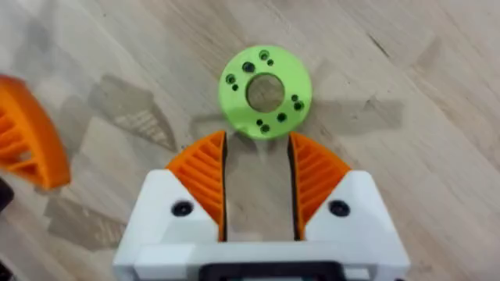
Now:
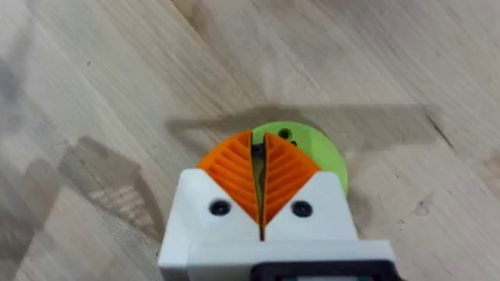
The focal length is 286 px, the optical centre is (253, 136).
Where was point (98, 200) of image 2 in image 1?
[122, 124]
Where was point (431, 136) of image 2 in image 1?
[372, 49]
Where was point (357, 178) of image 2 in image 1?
[319, 87]
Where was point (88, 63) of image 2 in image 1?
[104, 15]
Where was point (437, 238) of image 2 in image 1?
[382, 127]
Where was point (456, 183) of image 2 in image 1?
[393, 83]
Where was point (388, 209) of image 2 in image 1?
[344, 108]
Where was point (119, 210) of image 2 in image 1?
[139, 130]
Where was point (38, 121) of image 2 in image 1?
[68, 65]
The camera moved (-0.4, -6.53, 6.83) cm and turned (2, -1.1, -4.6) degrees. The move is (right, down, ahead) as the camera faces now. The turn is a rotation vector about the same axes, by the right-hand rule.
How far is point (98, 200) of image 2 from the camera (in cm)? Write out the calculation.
Same point in image 1: (122, 124)
Lens distortion: small
Corrected for the turn = (122, 124) rotated by (-2, 1.1, 4.6) degrees = (130, 124)
Disparity in y = 124 - 200 = -76 px
Pixels from centre = 124 - 136 = -12 px
Depth = (focal length · move down - pixels from centre · move ahead) / disparity = (286 · (-6.53) - (-12) · 6.83) / (-76) = (-1867.58 - (-81.96)) / (-76) = -1785.62 / (-76) = 23.5 cm
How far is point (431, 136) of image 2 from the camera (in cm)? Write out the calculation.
Same point in image 1: (372, 49)
Lens distortion: small
Corrected for the turn = (372, 49) rotated by (-2, 1.1, 4.6) degrees = (384, 69)
Disparity in y = 69 - 136 = -67 px
Pixels from centre = 69 - 136 = -67 px
Depth = (focal length · move down - pixels from centre · move ahead) / disparity = (286 · (-6.53) - (-67) · 6.83) / (-67) = (-1867.58 - (-457.61)) / (-67) = -1409.97 / (-67) = 21.0 cm
